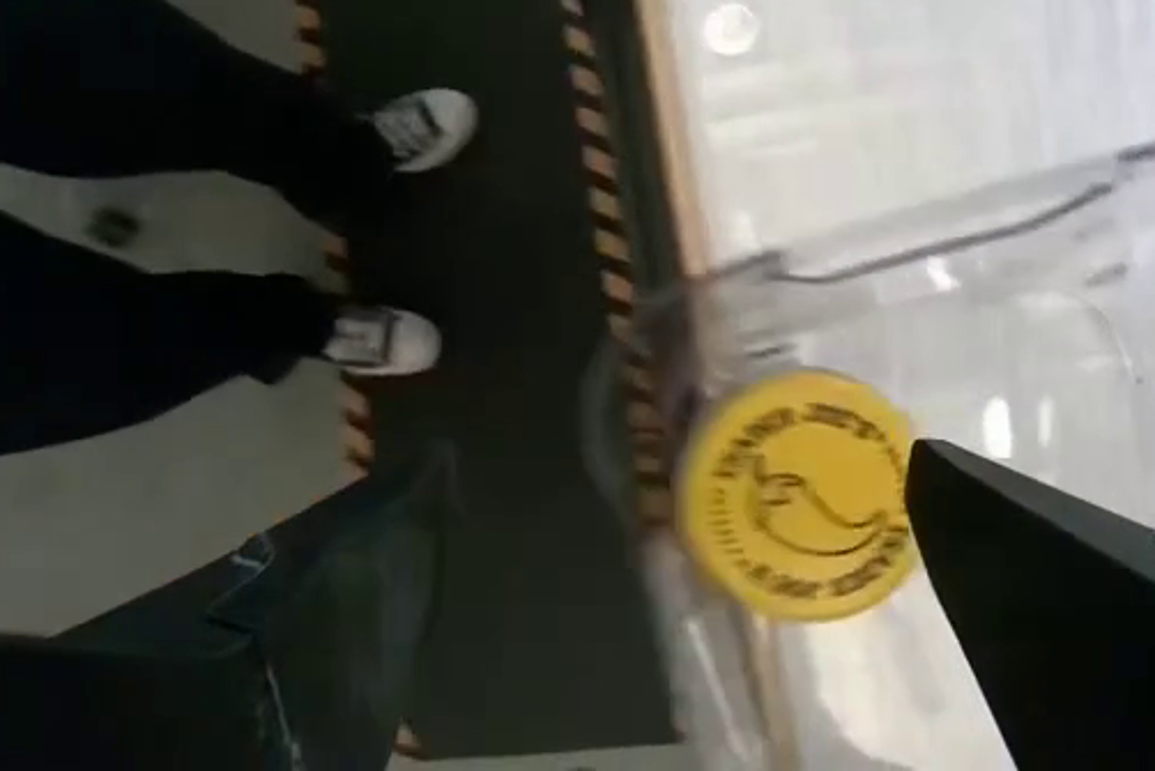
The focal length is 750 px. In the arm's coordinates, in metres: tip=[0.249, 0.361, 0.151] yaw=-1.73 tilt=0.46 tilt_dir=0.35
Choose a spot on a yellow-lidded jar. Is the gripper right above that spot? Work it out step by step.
Yellow-lidded jar: at (794, 495)
Spot straight below the gripper: (728, 454)
Gap right in the picture: about 0.012 m
Gap up in the picture: about -0.008 m
Picture right, in the arm's axes = (cos(yaw), sin(yaw)) = (cos(-1.73), sin(-1.73)) = (-0.159, -0.987)
Picture up, in the arm's axes = (-sin(yaw), cos(yaw)) = (0.987, -0.159)
Move = gap right * picture right + gap up * picture up = 0.012 * (-0.159, -0.987) + (-0.008) * (0.987, -0.159) = (-0.010, -0.011) m
Target = tip + move = (0.249, 0.361) + (-0.010, -0.011) = (0.239, 0.350) m
Length of the move = sqrt((-0.010)^2 + (-0.011)^2) = 0.015 m
Lined up (within 0.02 m)? 0.015 < 0.02, so yes
